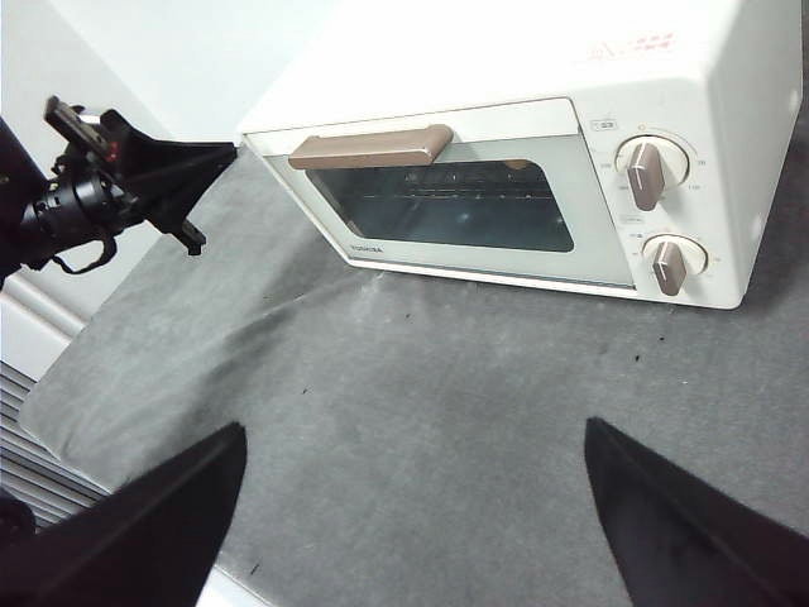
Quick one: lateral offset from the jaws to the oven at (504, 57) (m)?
0.052 m to the right
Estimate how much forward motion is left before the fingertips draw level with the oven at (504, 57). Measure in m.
0.259 m
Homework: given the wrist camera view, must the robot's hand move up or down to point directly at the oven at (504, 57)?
Up
